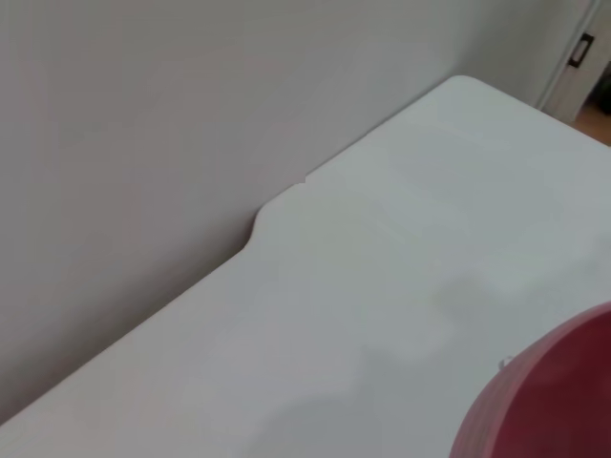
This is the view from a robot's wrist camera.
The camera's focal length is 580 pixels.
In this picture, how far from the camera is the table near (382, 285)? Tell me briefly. 47.1 centimetres from the camera.
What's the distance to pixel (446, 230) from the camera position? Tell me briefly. Somewhere near 52.9 centimetres.
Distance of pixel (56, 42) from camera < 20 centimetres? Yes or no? No
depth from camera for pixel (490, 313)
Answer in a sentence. It's 46.6 centimetres away.
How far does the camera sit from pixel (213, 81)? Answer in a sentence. The depth is 37.0 centimetres.
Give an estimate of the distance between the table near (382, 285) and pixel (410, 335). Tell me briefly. Close to 4.9 centimetres.
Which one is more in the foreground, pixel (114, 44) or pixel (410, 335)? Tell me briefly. Pixel (114, 44), by the look of it.
